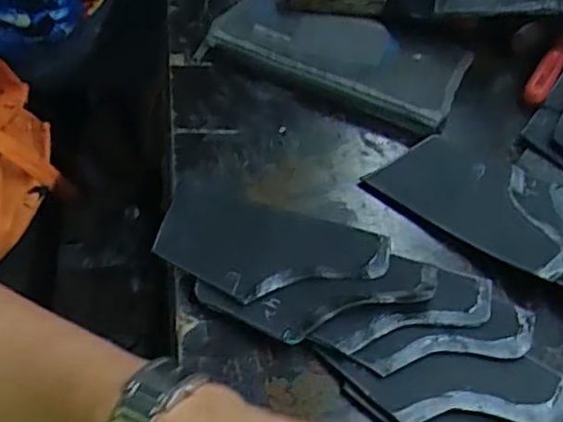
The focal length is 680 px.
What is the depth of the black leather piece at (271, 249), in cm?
43.2
